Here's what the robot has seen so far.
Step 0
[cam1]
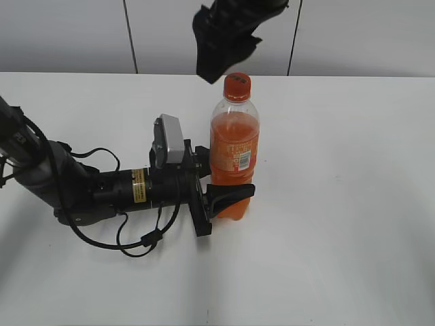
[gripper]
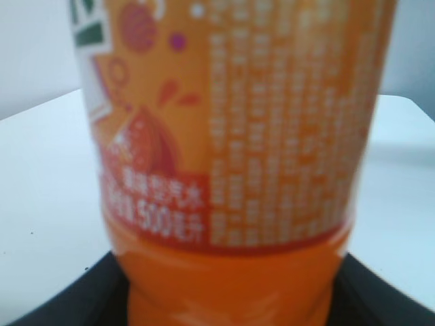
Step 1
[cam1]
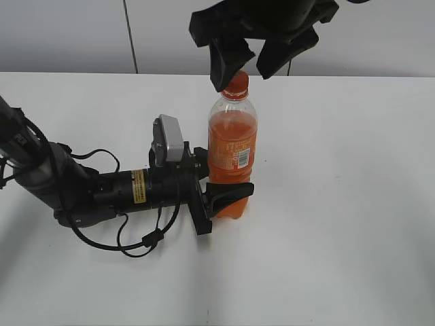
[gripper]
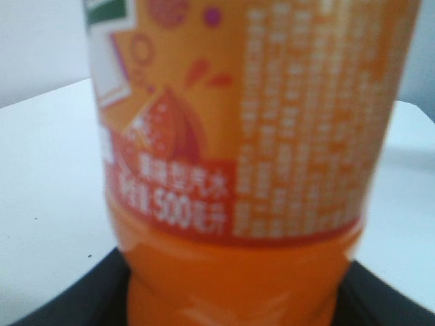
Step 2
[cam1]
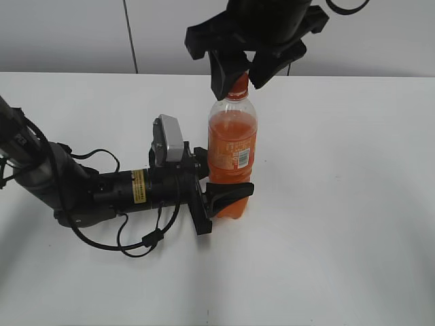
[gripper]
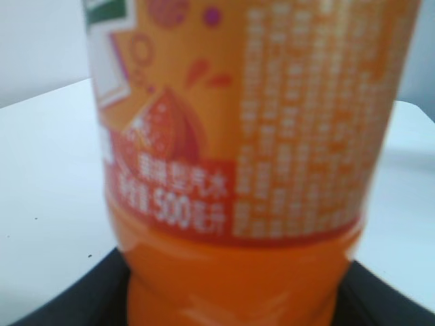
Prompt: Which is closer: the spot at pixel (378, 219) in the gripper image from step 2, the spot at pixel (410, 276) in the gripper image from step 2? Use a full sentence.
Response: Between the spot at pixel (378, 219) in the gripper image from step 2 and the spot at pixel (410, 276) in the gripper image from step 2, the one that comes first in depth is the spot at pixel (410, 276) in the gripper image from step 2.

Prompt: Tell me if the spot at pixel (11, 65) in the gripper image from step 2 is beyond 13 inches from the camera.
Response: yes

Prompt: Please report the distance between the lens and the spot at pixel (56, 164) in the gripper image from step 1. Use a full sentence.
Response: The range from the camera to the spot at pixel (56, 164) in the gripper image from step 1 is 9.3 inches.

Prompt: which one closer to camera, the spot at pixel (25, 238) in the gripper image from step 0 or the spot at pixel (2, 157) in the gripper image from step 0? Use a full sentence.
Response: Checking the spot at pixel (25, 238) in the gripper image from step 0 against the spot at pixel (2, 157) in the gripper image from step 0, the one with less depth is the spot at pixel (25, 238) in the gripper image from step 0.

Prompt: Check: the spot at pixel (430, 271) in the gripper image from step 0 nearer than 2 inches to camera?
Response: no

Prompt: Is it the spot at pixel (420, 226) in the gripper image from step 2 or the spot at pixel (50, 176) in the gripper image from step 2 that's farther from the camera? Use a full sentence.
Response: Of the spot at pixel (420, 226) in the gripper image from step 2 and the spot at pixel (50, 176) in the gripper image from step 2, the one with the larger depth is the spot at pixel (50, 176) in the gripper image from step 2.

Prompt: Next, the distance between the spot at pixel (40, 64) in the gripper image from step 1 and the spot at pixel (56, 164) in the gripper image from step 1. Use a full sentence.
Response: The distance of the spot at pixel (40, 64) in the gripper image from step 1 from the spot at pixel (56, 164) in the gripper image from step 1 is about 9.3 inches.

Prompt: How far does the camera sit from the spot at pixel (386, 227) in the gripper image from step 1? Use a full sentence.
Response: The scene depth at the spot at pixel (386, 227) in the gripper image from step 1 is 7.2 inches.

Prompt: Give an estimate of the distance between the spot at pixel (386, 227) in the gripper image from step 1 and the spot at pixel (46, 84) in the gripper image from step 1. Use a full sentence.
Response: The spot at pixel (386, 227) in the gripper image from step 1 and the spot at pixel (46, 84) in the gripper image from step 1 sit about 16.2 inches from each other.

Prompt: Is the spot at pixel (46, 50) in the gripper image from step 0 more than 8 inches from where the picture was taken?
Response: yes

